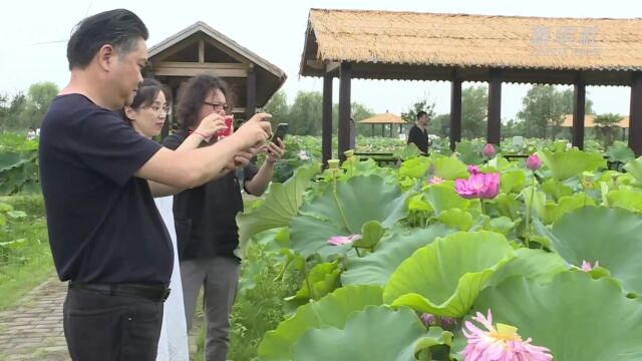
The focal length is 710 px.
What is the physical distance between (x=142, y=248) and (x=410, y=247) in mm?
700

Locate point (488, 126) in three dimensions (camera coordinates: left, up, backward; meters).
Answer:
(-2.35, 0.76, -9.96)

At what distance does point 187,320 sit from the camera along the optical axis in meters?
3.20

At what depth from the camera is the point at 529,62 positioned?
30.9ft

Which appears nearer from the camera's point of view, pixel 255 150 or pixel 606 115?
pixel 255 150

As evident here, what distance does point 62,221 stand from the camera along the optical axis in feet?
5.94

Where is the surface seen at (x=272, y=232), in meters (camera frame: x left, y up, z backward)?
(0.22, -0.24, -3.27)

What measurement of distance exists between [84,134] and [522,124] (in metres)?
60.1

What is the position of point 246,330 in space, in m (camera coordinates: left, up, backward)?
(0.46, -0.91, -4.32)

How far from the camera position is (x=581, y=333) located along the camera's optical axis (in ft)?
3.97

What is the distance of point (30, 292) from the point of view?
608cm

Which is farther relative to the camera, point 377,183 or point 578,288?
point 377,183

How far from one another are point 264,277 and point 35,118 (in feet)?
208

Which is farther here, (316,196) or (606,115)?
(606,115)

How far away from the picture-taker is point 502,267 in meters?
1.36

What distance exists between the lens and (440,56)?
916cm

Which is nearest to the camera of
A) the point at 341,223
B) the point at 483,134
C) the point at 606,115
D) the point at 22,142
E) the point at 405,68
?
the point at 341,223

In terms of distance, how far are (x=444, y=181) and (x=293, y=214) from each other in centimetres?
96

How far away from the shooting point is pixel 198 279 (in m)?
3.08

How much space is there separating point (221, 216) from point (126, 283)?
3.95 feet

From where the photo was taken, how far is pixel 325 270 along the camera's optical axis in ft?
7.06

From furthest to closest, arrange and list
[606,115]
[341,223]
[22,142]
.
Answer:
[606,115], [22,142], [341,223]

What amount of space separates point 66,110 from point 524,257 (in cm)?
112
